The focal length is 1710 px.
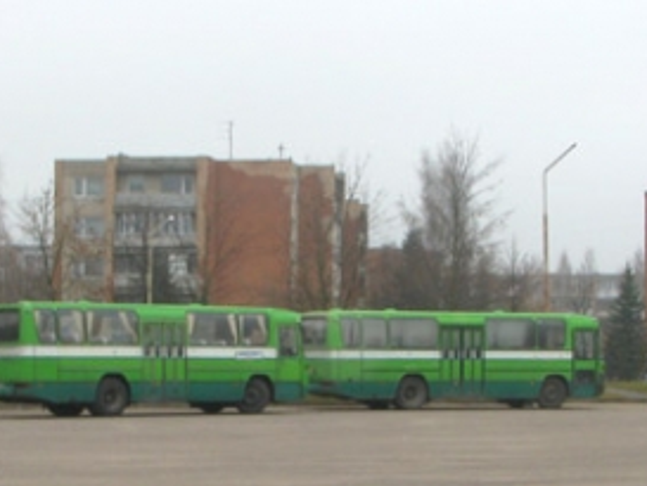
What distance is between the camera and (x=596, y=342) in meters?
43.9

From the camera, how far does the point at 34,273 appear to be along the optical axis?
2840 inches

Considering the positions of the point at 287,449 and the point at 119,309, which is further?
the point at 119,309

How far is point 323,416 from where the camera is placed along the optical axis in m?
36.2

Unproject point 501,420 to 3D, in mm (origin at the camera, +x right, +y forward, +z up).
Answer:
(3525, 34251, -3533)

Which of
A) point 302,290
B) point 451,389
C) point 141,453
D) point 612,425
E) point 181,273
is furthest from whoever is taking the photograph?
point 181,273

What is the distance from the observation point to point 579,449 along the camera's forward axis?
79.4 ft

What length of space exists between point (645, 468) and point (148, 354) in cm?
1744

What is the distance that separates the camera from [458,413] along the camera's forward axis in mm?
38604

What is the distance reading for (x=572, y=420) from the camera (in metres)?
34.2

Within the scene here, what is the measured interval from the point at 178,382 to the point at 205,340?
1.16m

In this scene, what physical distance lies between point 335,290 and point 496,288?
6.68 meters

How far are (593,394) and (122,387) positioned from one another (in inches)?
543

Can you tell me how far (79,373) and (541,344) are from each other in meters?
13.1

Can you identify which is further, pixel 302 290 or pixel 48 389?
pixel 302 290

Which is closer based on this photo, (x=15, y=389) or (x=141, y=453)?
(x=141, y=453)

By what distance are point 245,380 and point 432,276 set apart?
19375 millimetres

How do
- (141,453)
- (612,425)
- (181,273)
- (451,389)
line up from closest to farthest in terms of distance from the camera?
(141,453), (612,425), (451,389), (181,273)

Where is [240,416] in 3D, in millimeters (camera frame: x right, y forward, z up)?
(-1751, 36097, -3653)

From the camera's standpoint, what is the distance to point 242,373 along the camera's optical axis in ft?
124

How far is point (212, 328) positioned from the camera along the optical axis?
37.5m

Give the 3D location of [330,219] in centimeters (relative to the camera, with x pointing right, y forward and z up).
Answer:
(24, 5835, 81)

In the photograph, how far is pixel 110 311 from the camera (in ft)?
117
